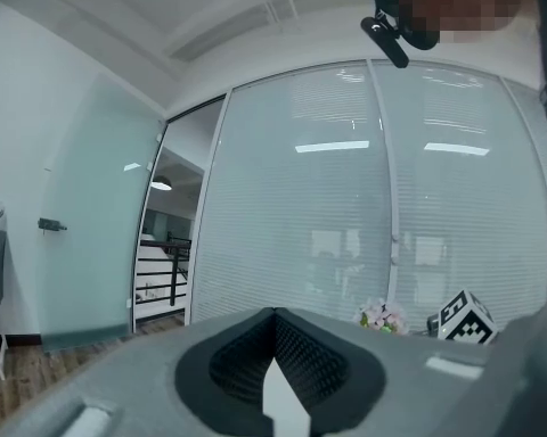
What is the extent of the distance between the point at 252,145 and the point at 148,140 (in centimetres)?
130.3

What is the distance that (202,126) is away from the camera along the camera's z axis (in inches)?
65.09

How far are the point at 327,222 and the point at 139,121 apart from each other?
199.3 cm

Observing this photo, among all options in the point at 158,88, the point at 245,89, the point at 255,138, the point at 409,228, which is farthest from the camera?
the point at 158,88

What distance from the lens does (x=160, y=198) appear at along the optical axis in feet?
6.99

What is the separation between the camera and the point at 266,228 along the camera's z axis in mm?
892

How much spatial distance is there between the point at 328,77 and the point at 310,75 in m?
0.14

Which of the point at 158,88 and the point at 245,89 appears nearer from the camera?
the point at 245,89

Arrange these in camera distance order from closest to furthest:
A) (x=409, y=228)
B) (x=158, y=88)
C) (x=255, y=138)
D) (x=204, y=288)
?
(x=409, y=228)
(x=204, y=288)
(x=255, y=138)
(x=158, y=88)

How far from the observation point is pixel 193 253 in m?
1.04

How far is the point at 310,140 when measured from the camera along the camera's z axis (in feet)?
2.96

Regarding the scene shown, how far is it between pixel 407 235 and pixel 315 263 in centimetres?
43.3

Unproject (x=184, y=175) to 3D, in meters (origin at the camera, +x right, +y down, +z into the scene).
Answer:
(-1.277, -0.622, 2.287)

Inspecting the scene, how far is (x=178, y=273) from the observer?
7.533 ft

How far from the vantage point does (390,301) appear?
0.59 metres

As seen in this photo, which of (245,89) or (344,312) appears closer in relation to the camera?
(344,312)

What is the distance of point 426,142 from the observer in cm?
65.8

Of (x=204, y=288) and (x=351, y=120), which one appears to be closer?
(x=351, y=120)

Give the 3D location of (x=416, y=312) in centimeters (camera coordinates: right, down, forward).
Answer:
(61.1, 39.5, 54.5)

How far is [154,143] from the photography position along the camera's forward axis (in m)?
1.57

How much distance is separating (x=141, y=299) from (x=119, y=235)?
42.50 inches

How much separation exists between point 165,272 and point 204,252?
1.61 meters

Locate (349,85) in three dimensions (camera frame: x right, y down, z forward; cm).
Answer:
(46.8, -83.8, 88.2)
